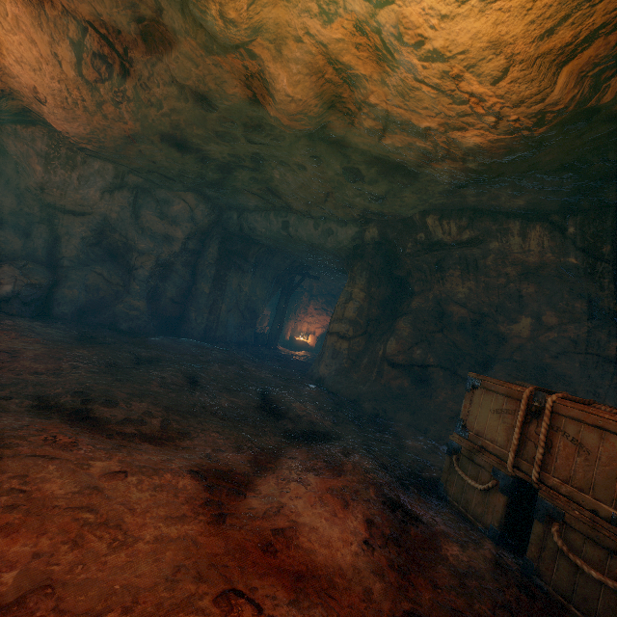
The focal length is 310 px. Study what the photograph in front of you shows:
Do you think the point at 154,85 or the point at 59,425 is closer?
the point at 59,425

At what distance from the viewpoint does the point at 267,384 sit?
789 centimetres

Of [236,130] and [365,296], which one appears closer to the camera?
[236,130]

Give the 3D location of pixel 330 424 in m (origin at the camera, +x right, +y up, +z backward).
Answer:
(0.41, -2.21, -5.86)

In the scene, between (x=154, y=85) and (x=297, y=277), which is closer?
(x=154, y=85)

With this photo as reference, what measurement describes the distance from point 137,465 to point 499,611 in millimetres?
3223

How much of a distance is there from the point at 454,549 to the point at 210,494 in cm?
240

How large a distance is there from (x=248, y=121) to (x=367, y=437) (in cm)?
618

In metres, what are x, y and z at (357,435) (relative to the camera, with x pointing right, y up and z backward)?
(0.92, -2.39, -5.81)

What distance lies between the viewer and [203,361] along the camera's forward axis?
334 inches

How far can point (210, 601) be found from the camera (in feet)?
6.10

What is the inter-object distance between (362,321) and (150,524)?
24.8 feet

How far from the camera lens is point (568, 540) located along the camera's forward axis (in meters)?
2.71

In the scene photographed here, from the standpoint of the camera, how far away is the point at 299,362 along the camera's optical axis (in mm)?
12938

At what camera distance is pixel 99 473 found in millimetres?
2564

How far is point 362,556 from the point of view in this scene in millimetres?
2545

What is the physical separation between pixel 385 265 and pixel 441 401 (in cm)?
410

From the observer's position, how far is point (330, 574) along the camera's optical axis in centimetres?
232

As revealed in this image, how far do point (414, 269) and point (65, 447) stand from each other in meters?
8.36

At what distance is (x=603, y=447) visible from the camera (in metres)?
2.65

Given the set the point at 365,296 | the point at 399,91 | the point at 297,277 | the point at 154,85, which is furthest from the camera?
the point at 297,277

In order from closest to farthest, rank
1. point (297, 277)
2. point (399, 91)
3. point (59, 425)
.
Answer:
1. point (59, 425)
2. point (399, 91)
3. point (297, 277)

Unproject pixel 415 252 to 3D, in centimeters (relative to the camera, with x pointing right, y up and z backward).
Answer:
(285, 151, -826)
